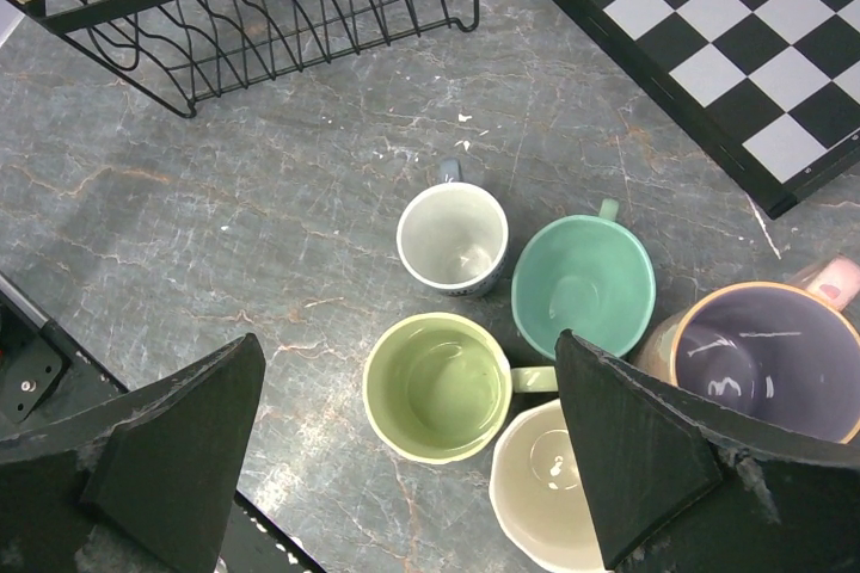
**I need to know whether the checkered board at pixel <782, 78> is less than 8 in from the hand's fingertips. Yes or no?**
No.

